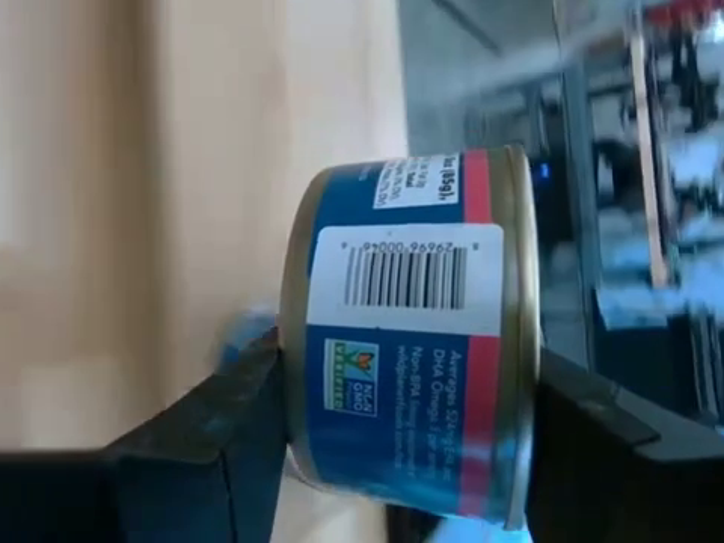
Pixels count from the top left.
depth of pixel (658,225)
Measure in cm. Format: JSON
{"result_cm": 270.1}

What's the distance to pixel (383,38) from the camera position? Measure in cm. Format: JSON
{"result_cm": 33.9}

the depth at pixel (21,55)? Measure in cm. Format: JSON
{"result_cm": 18.7}

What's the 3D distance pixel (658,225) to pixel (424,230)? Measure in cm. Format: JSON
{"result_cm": 305.8}

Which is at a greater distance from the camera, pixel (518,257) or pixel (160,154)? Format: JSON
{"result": "pixel (160,154)"}

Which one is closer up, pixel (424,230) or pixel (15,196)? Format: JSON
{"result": "pixel (424,230)"}

